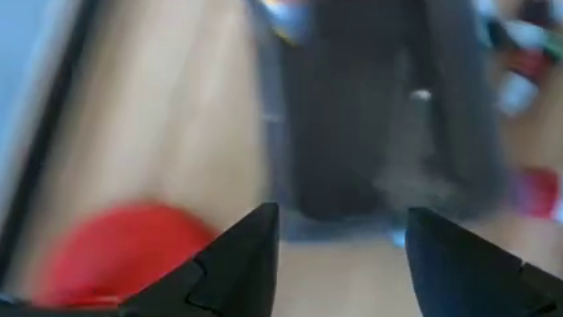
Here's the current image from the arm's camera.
fingertips to the grey translucent bin near (375, 96): 227 millimetres
